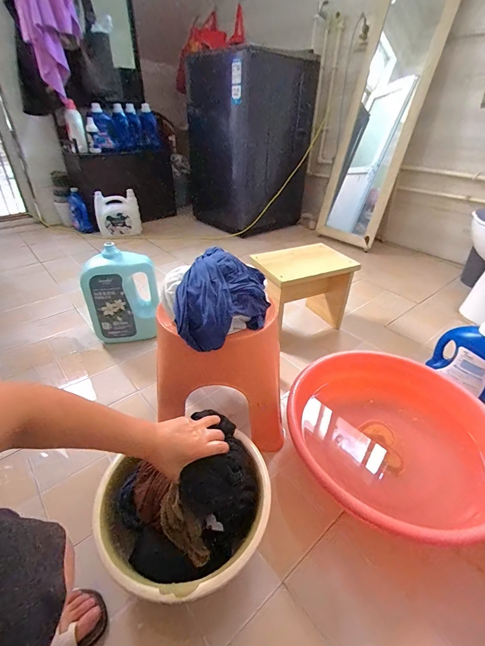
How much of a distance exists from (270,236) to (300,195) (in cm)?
40.0

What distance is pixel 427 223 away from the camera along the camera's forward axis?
1827 millimetres

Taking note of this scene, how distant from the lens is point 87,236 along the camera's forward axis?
6.529ft

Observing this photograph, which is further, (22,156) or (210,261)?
(22,156)

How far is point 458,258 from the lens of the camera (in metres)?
1.842

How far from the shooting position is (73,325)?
1196 millimetres

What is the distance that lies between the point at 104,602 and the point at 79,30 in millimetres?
2339

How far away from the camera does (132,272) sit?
3.309ft

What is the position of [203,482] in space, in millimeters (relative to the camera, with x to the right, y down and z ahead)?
(-68, 283, 555)

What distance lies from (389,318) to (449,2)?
1.515 metres

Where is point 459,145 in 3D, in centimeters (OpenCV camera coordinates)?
(109.5, -89.5, 158.3)

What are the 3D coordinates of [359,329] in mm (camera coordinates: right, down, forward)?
(490, 28, 1316)

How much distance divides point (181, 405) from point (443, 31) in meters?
2.054

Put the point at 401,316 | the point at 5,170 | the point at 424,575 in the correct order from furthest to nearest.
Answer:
the point at 5,170 → the point at 401,316 → the point at 424,575

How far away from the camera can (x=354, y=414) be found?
2.703 ft

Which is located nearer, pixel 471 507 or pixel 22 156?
pixel 471 507

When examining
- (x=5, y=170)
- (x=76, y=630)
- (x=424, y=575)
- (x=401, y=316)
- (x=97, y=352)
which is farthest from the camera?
(x=5, y=170)

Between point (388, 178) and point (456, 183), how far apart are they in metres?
0.341

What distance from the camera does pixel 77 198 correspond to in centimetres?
193.6

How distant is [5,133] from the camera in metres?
1.809

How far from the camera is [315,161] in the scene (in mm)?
2160

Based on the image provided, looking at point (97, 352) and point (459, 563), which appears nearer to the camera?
point (459, 563)

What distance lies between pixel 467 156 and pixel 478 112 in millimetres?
185
